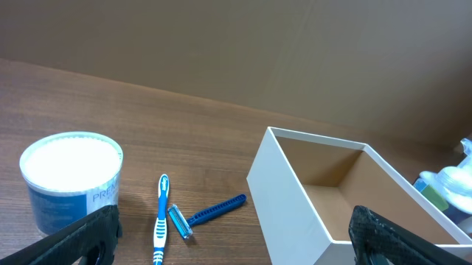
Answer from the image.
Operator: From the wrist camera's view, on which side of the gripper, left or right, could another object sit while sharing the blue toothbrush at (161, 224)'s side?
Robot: Left.
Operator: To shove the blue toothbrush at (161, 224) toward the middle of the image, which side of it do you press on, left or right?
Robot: Left.
